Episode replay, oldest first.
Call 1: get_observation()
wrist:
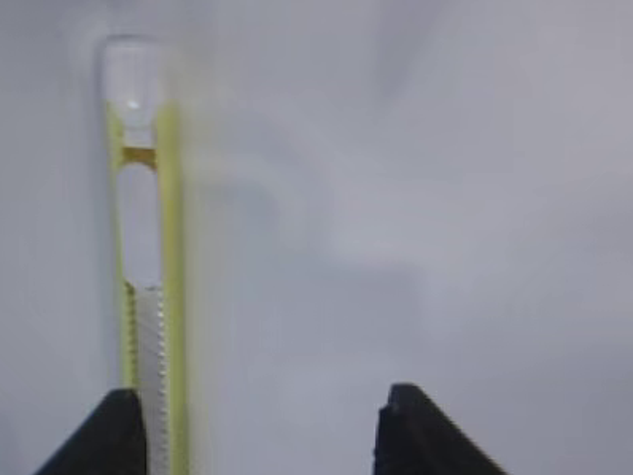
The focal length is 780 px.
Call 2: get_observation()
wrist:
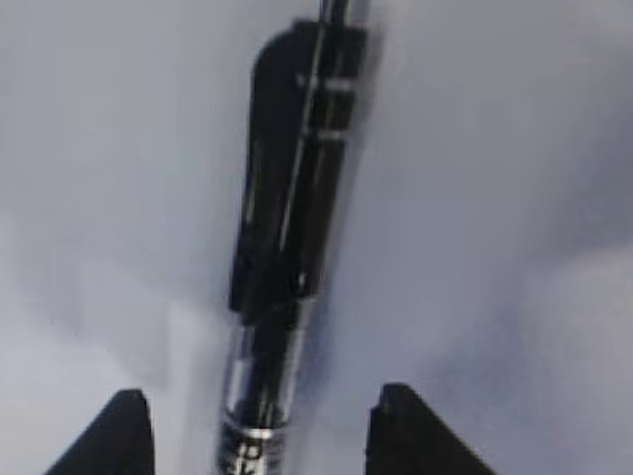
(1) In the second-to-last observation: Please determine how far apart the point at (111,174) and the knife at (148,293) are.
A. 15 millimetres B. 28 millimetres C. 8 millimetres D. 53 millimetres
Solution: B
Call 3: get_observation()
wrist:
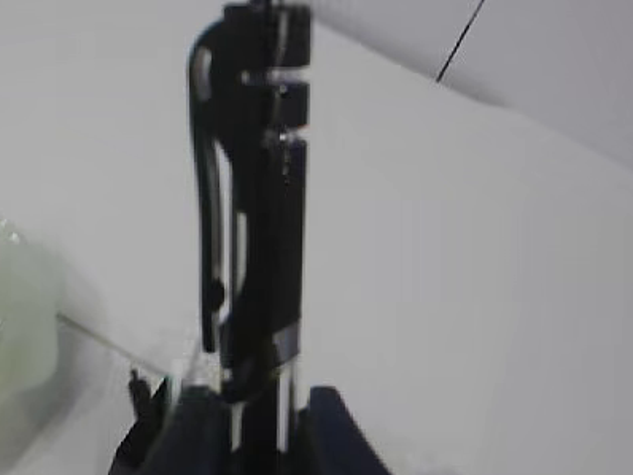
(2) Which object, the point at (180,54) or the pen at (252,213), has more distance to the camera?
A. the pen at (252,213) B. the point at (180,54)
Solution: B
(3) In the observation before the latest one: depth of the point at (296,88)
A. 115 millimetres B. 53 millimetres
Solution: A
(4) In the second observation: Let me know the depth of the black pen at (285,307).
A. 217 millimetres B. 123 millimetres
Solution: B
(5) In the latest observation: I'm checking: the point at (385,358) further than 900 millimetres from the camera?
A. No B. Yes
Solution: A
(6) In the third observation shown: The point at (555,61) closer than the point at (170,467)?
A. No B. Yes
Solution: A
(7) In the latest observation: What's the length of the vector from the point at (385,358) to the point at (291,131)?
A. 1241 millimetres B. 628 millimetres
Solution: B
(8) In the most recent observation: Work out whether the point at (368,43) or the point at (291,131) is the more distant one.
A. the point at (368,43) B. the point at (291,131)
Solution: A
